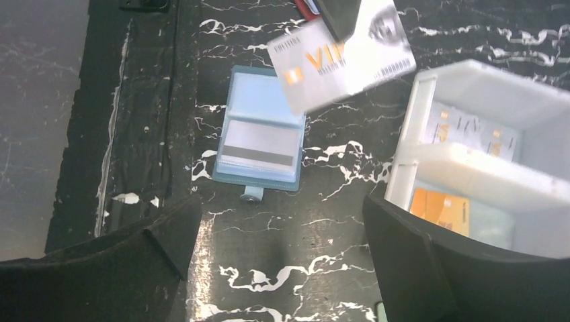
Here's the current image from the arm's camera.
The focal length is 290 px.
Input: In terms of depth, which comes first from the camera: point column 269, row 49 or point column 261, row 86?
(a) point column 261, row 86 (b) point column 269, row 49
Output: b
Input: For this photo, is point column 21, row 296 or point column 201, row 27 closer to the camera?
(a) point column 21, row 296 (b) point column 201, row 27
Output: a
Input: Compute the depth difference, point column 181, row 12 minus point column 294, row 35.
(a) 23.6 cm (b) 7.5 cm (c) 13.3 cm (d) 4.2 cm
Output: a
Input: Is point column 158, row 53 at less than 20 cm from the camera?
(a) No (b) Yes
Output: a
